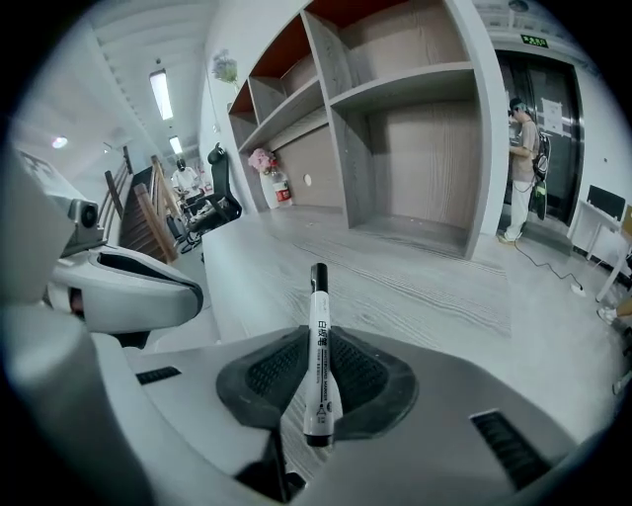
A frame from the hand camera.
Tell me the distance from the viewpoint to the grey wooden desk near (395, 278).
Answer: Around 7.4 inches
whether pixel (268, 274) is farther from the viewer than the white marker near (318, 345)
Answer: Yes
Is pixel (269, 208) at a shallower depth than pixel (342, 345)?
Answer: No
